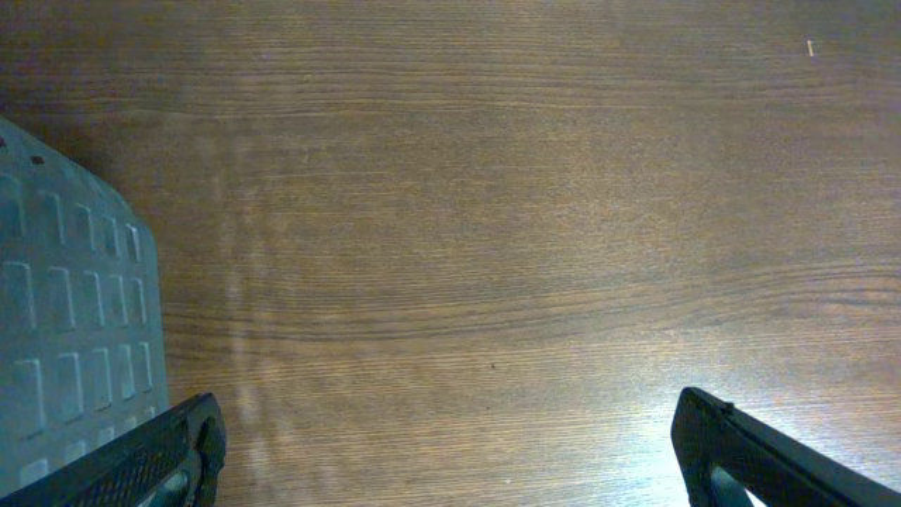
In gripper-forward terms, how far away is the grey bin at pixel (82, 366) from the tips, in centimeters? 9.7 cm
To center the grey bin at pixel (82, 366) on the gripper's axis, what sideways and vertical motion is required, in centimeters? 17.4 cm left and 6.9 cm down
